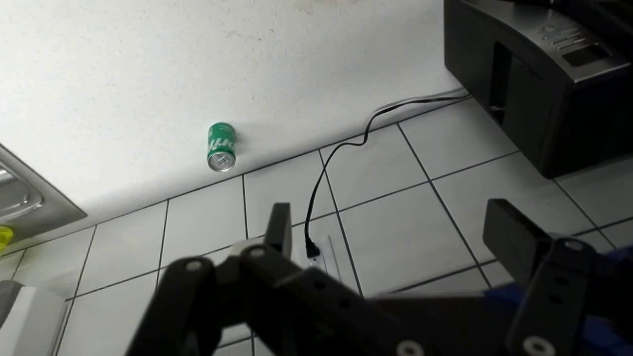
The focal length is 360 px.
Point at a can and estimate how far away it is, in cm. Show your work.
Location: (220, 149)
Edge pixels: (207, 146), (234, 146)
Span in pixels = 234 - 207 = 27 px
True span ~ 5.3 cm
Distance = focal length * true span / span in pixels = 360 * 5.3 / 27 = 70.7 cm
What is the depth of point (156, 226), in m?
0.872
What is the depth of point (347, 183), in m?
0.807
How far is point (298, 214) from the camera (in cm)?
78.4
